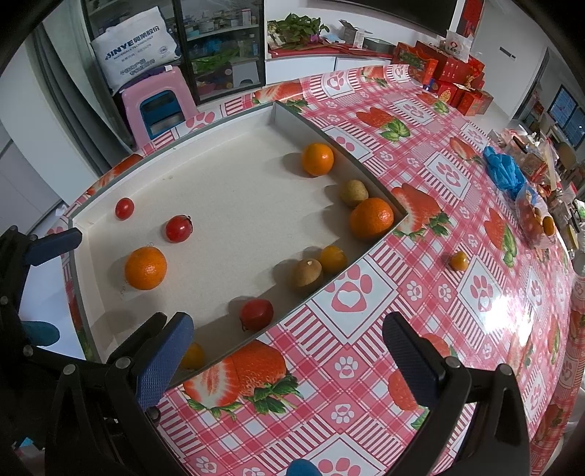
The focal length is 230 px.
1. The spot at (301, 410) and the spot at (381, 124): how much farther off is the second one? Use inches.
Taking the spot at (301, 410) as the reference, the spot at (381, 124) is farther away by 5.7 inches.
2. Relative to the spot at (246, 388), how far back does the spot at (157, 232) sit? Use inches.
Relative to the camera, the spot at (157, 232) is deeper than the spot at (246, 388) by 1.8 inches.
3. Depth of the spot at (345, 398) from the viewer? Use inches.
The picture puts the spot at (345, 398) at a depth of 5.8 inches.
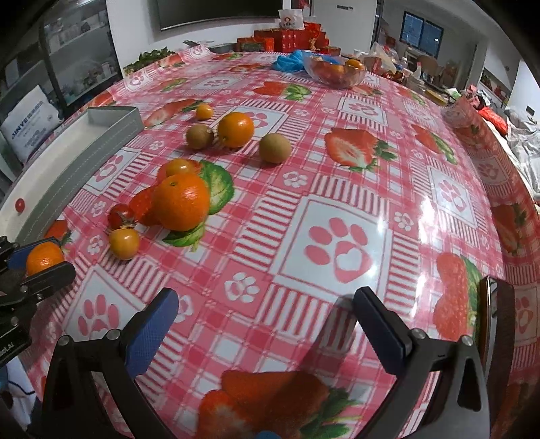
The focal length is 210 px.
4. The spot at (140, 297) and the spot at (208, 83): how much farther off is the second one? Use inches.
Taking the spot at (140, 297) as the reference, the spot at (208, 83) is farther away by 7.4 inches.
5. Relative to the spot at (215, 209), how far back does the spot at (421, 138) sit? Use inches.
Relative to the camera, the spot at (421, 138) is deeper than the spot at (215, 209) by 2.8 inches.
6. Depth of the spot at (150, 345) from the viewer? Use inches.
The picture puts the spot at (150, 345) at a depth of 2.8 inches.
